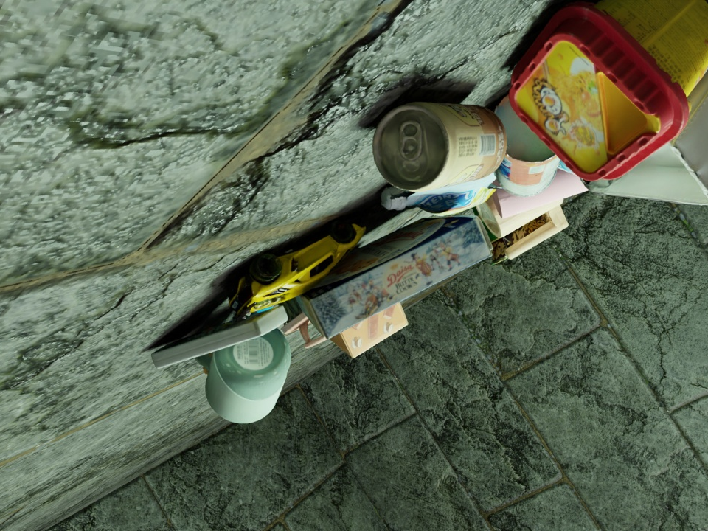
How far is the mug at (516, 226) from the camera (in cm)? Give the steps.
Edges: (485, 226), (561, 200)
True span across the line of sight ≈ 11.7 cm
Span in the image = √((561 − 485)² + (226 − 200)²) = 80 px
Focal length ≈ 680 px
Distance from the camera = focal length × true span / span in the image = 680 × 11.7 / 80 = 99.4 cm
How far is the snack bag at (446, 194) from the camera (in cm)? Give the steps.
Edges: (381, 204), (495, 189)
True span across the line of sight ≈ 11.8 cm
Span in the image = √((495 − 381)² + (204 − 189)²) = 115 px
Distance from the camera = focal length × true span / span in the image = 680 × 11.8 / 115 = 69.8 cm
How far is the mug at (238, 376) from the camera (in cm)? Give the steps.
Edges: (204, 389), (291, 357)
True span across the line of sight ≈ 10.2 cm
Span in the image = √((291 − 204)² + (389 − 357)²) = 93 px
Distance from the camera = focal length × true span / span in the image = 680 × 10.2 / 93 = 74.6 cm
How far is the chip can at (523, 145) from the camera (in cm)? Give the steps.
Edges: (494, 111), (552, 179)
True span across the line of sight ≈ 8.9 cm
Span in the image = √((552 − 494)² + (179 − 111)²) = 89 px
Distance from the camera = focal length × true span / span in the image = 680 × 8.9 / 89 = 68.0 cm
